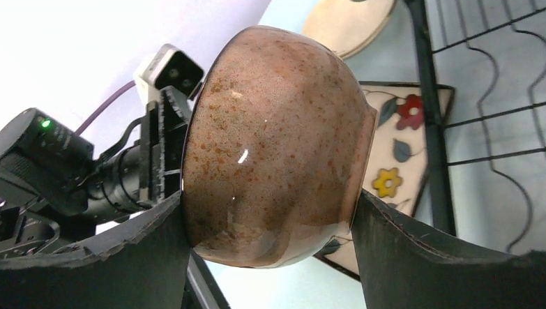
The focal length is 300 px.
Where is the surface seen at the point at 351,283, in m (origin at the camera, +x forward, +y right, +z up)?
(0.314, 0.082, -0.136)

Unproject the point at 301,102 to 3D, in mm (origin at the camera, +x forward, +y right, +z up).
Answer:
(110, 10, 19)

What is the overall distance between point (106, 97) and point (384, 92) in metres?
0.520

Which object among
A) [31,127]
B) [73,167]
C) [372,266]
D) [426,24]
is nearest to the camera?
[372,266]

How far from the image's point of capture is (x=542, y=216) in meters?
0.213

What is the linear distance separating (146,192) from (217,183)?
0.122m

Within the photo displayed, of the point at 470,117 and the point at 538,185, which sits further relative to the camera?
the point at 470,117

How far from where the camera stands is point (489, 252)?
0.229ft

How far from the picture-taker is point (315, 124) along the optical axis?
0.362 feet

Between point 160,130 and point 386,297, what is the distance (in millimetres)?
189

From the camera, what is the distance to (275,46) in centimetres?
12.0

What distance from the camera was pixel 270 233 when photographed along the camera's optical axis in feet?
0.366

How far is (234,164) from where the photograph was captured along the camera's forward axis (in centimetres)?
10.7

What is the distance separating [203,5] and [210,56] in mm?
103

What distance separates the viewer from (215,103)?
11.0cm

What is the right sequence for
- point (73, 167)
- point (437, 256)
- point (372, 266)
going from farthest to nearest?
point (73, 167), point (372, 266), point (437, 256)

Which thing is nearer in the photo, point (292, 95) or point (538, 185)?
point (292, 95)

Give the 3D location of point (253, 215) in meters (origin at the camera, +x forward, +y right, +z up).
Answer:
(0.109, -0.007, -0.022)

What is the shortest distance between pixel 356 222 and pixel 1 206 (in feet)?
1.117

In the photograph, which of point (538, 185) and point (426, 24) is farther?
point (426, 24)

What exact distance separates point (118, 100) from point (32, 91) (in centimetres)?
13.7

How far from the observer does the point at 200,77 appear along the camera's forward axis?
29.9 cm

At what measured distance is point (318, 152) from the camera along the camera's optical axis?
0.110 m
